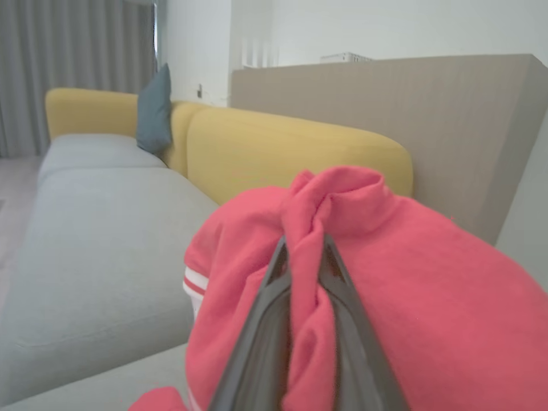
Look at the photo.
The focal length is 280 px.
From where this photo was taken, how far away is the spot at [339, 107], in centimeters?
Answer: I'd say 101.5 cm.
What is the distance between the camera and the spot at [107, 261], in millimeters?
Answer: Looks like 614 mm.
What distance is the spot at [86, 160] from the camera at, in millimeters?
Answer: I'd estimate 1423 mm.
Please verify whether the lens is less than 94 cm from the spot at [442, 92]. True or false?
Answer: true
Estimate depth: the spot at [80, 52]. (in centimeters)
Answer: 288.2 cm from the camera.
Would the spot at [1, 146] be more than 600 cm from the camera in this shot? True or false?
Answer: false
